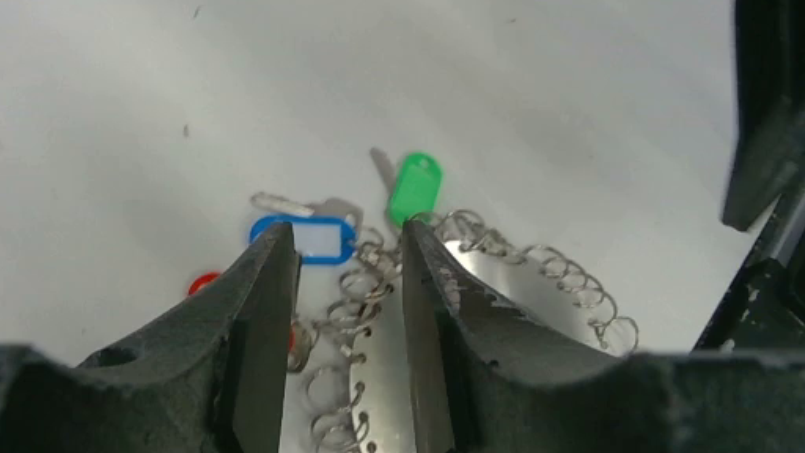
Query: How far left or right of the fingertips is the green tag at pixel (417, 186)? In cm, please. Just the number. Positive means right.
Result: 3.5
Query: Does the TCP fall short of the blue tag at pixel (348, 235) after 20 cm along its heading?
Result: no
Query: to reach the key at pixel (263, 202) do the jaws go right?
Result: no
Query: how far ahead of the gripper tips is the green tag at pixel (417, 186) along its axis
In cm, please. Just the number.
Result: 10.7
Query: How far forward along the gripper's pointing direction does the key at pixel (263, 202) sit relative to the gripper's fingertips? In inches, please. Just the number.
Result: 3.4
